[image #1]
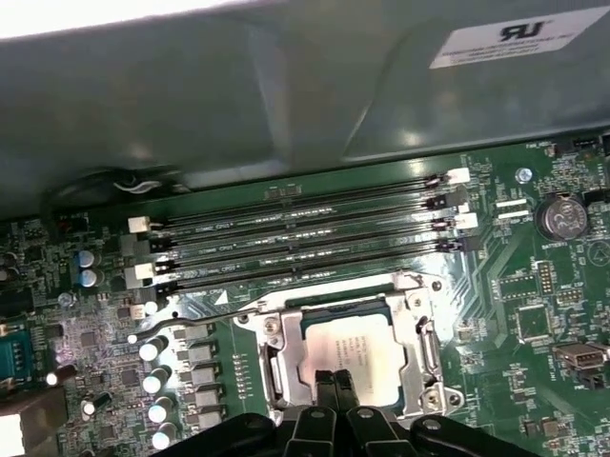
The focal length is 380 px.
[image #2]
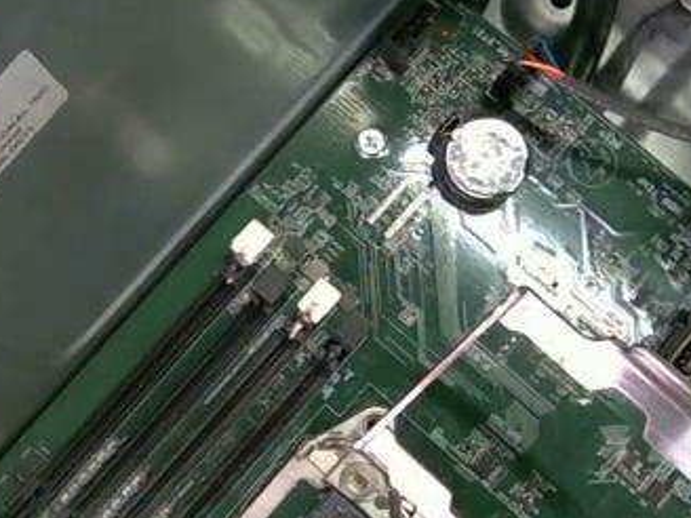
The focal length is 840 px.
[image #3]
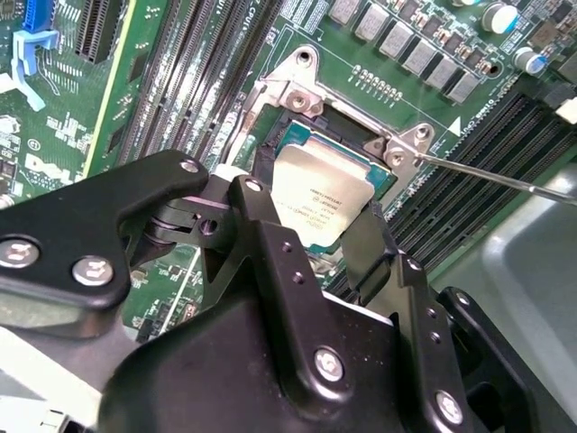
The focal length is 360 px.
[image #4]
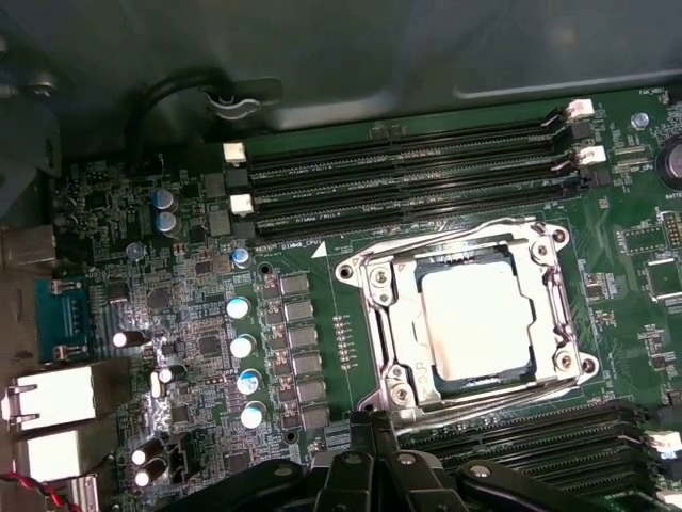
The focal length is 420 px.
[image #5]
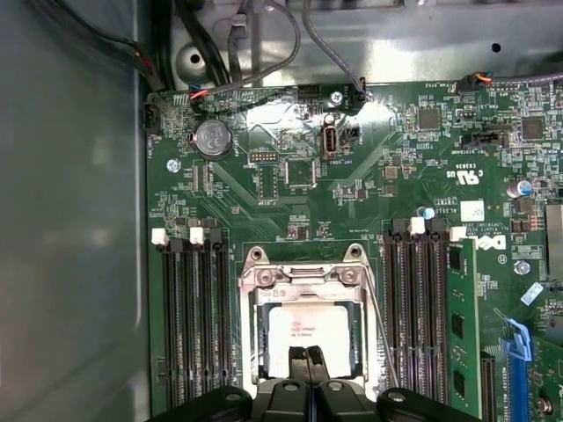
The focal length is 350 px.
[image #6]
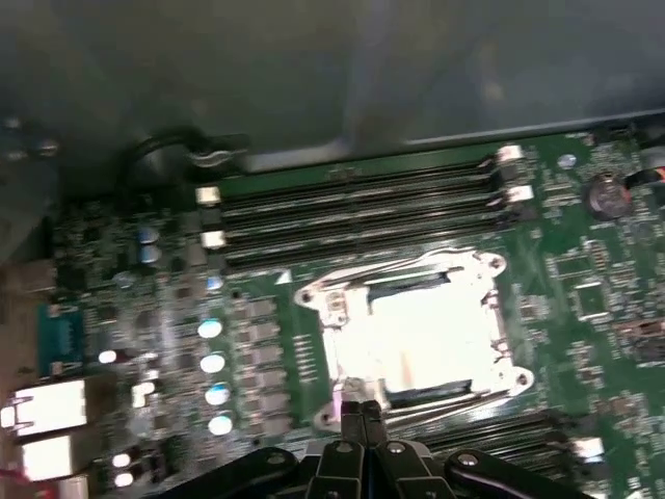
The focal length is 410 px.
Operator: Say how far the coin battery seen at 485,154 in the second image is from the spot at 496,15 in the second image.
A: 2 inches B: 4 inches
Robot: A: 2 inches
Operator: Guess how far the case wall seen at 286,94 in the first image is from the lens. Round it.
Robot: 4 inches
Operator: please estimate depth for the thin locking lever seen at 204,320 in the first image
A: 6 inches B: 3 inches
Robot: A: 6 inches
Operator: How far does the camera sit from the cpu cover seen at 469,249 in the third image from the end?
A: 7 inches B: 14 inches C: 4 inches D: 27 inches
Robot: A: 7 inches
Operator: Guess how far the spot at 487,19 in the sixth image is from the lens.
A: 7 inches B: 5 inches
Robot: B: 5 inches
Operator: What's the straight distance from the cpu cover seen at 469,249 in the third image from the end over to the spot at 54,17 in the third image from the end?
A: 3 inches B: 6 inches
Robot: B: 6 inches
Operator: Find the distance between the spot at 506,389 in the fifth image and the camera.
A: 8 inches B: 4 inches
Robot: A: 8 inches
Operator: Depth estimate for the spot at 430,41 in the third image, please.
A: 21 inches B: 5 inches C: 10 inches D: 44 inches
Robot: B: 5 inches
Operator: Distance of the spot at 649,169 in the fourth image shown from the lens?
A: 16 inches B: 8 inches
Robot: B: 8 inches
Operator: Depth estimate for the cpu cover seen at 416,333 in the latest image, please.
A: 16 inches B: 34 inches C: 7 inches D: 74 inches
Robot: C: 7 inches
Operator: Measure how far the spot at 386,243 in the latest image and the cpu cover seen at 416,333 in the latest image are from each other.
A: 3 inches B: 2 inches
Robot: B: 2 inches
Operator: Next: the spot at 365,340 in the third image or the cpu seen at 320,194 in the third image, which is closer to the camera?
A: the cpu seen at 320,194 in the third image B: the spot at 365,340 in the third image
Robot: B: the spot at 365,340 in the third image
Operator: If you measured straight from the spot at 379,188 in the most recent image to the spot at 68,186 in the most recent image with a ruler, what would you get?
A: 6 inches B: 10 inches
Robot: A: 6 inches
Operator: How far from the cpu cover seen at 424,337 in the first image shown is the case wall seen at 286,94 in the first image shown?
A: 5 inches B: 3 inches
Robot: A: 5 inches
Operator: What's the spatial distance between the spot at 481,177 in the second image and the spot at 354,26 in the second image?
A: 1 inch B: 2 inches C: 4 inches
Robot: B: 2 inches
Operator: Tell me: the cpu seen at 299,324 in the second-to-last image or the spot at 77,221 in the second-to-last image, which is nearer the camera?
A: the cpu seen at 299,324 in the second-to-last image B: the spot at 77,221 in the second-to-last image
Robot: B: the spot at 77,221 in the second-to-last image
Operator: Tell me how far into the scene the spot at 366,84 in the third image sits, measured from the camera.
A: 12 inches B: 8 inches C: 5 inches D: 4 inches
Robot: C: 5 inches
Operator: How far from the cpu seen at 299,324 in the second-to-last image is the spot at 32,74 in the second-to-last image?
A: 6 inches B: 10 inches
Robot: A: 6 inches
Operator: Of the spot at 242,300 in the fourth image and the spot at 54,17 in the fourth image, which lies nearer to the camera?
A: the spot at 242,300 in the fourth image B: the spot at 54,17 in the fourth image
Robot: B: the spot at 54,17 in the fourth image
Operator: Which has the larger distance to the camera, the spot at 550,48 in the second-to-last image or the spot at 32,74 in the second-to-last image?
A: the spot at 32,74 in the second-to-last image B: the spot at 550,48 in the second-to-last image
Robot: B: the spot at 550,48 in the second-to-last image
